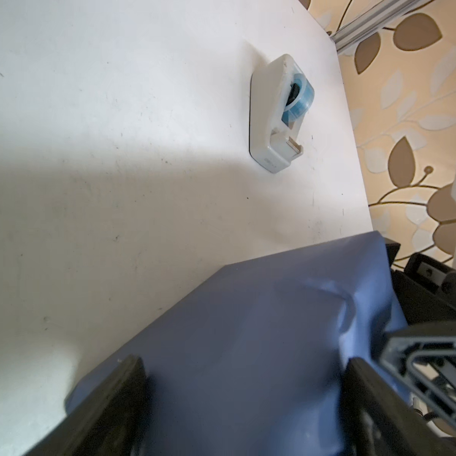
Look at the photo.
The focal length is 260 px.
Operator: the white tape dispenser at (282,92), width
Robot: 6.1 cm.
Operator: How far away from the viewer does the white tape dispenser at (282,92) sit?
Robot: 27.9 cm.
